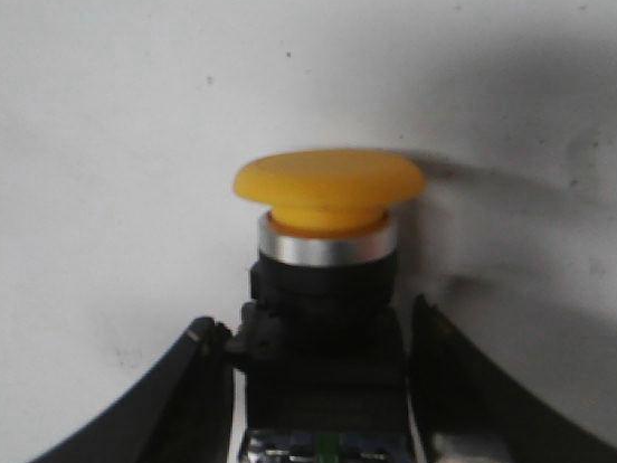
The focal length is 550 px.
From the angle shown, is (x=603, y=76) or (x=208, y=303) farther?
(x=208, y=303)

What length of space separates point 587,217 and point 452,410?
0.069 m

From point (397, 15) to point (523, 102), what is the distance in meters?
0.035

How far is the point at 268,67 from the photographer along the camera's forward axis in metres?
0.136

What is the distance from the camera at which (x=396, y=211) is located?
0.445 ft

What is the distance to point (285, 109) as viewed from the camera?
0.449 ft

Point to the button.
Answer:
[329, 180]

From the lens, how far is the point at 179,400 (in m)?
0.084

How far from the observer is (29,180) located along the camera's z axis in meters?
0.161

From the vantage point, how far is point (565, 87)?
4.74 inches

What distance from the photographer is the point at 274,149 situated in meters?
0.140

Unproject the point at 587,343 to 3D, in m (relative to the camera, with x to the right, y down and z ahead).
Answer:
(0.065, 0.026, 0.131)

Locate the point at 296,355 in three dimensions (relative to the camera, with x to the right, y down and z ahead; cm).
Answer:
(-0.2, 2.4, 10.7)

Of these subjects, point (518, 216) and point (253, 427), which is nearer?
point (253, 427)

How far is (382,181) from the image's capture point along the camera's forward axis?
10.2 centimetres

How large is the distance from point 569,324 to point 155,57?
12.2 centimetres

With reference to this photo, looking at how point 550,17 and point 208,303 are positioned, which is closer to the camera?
point 550,17

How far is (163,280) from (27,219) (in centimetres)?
4.6
